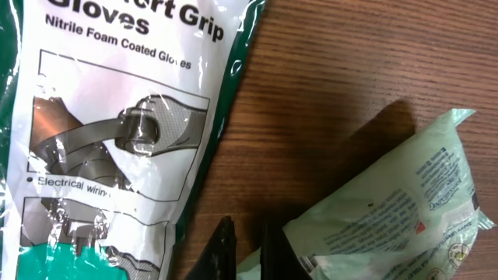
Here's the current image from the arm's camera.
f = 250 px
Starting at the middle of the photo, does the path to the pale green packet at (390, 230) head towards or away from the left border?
Away from.
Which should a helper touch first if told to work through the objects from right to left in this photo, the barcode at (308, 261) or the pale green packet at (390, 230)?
The pale green packet.
